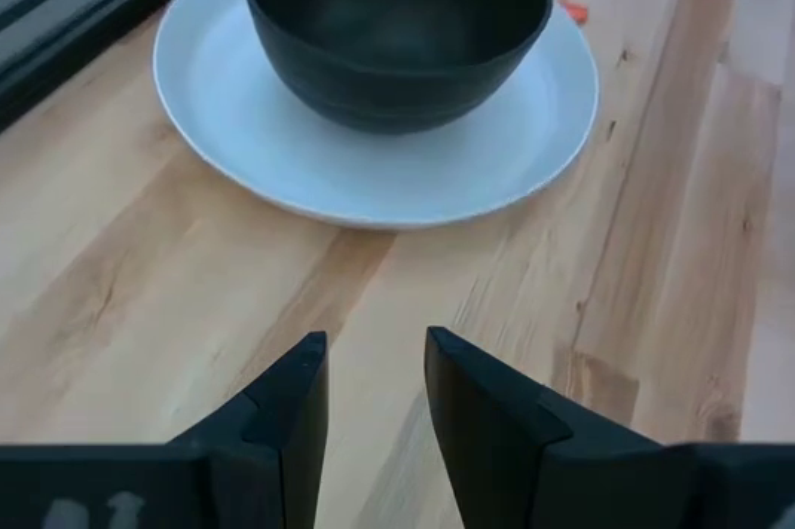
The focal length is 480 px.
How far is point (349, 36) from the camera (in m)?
0.292
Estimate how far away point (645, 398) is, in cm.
21.1
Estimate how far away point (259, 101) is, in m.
0.281
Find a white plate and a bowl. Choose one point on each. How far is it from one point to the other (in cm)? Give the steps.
White plate: pixel (416, 180), depth ≈ 25.9 cm
Bowl: pixel (446, 43), depth ≈ 28.6 cm
Offset across the image ≈ 9.0 cm
Depth offset = 28.6 − 25.9 = 2.7 cm
Straight-line distance = √(offset across the image² + depth offset²) = √(9.0² + 2.7²) = 9.4 cm
